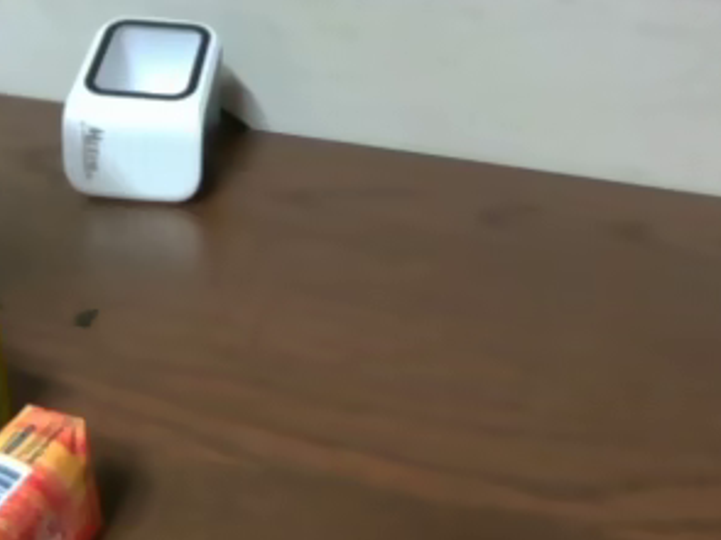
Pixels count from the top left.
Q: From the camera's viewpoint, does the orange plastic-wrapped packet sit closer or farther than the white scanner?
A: closer
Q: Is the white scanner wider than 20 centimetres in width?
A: no
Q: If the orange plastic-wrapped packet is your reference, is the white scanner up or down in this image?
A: up
